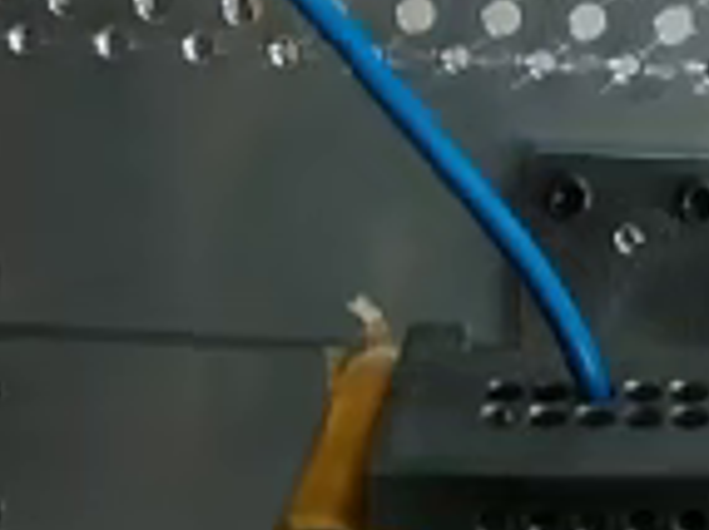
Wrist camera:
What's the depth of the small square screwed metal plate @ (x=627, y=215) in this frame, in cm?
34 cm
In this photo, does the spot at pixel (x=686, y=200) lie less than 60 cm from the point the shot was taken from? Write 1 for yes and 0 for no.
1
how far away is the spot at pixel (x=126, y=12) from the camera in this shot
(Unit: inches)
14 in
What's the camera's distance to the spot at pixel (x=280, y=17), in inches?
14 in
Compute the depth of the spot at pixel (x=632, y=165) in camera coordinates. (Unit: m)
0.34 m
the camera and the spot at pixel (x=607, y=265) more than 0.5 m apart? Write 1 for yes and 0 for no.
0
